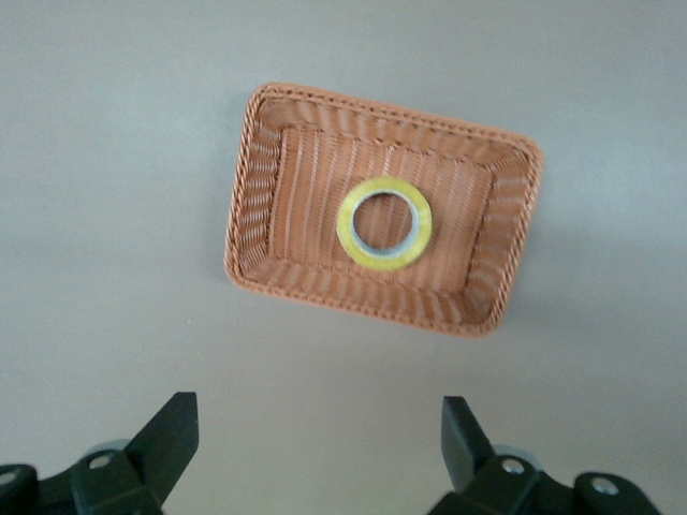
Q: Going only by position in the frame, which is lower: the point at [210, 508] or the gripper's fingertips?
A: the point at [210, 508]
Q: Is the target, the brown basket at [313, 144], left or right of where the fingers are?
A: left
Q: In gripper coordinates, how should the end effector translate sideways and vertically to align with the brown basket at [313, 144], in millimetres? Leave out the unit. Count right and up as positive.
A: -32, 179
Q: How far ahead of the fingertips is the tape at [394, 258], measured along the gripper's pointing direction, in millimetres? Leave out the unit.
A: 340
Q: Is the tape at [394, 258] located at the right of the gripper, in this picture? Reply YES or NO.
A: YES
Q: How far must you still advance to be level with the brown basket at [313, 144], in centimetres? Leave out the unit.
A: 38.2
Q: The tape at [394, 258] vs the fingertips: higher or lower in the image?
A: higher
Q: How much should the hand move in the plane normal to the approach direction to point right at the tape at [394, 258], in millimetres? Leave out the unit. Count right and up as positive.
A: 67, 37
